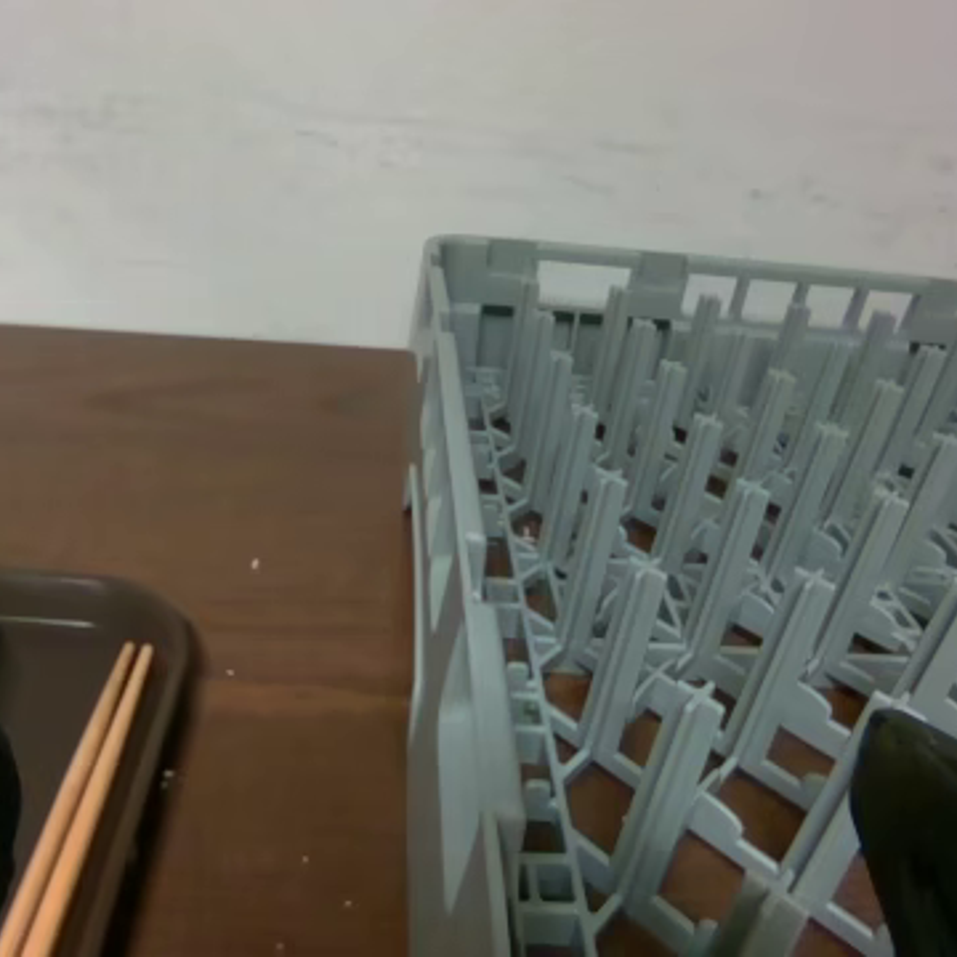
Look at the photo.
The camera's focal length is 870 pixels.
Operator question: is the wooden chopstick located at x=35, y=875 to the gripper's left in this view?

yes

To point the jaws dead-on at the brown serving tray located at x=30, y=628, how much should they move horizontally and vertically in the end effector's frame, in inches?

left by 6.1 inches, then down by 5.0 inches

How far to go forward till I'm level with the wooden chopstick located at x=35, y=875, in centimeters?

roughly 10.3 centimeters

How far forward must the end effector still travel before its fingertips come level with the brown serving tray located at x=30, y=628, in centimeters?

roughly 21.3 centimeters

